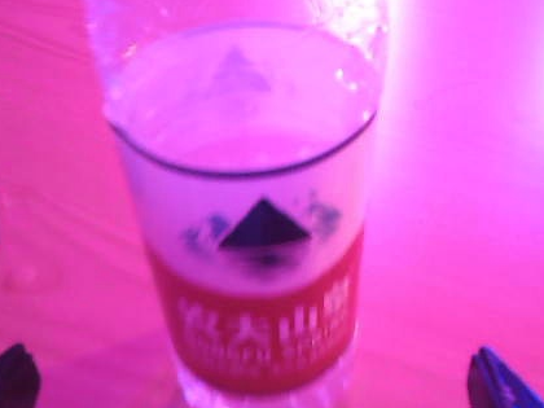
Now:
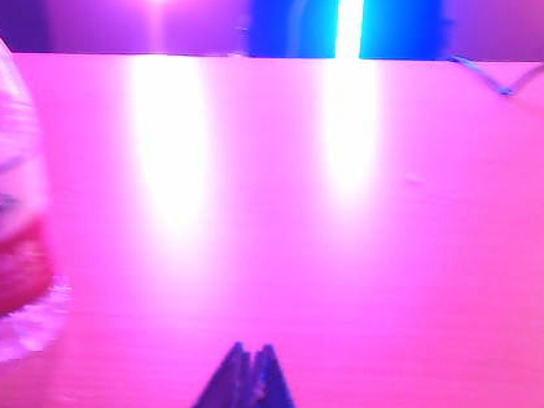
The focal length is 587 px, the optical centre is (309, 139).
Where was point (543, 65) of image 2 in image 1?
out of view
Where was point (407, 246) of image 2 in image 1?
out of view
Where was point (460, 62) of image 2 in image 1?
out of view
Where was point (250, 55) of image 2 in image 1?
out of view
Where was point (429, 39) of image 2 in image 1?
out of view
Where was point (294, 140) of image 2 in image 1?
out of view
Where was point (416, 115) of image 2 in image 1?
out of view
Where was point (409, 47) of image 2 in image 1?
out of view
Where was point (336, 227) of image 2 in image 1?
out of view
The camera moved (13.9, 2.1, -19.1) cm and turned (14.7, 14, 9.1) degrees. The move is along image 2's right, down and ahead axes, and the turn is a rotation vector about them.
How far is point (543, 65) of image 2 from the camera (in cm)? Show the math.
Match in image 1: out of view, so can't triangulate
Depth by eye ≈ 84.7 cm
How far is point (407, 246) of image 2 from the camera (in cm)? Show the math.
Match in image 1: out of view, so can't triangulate
Depth by eye ≈ 45.4 cm
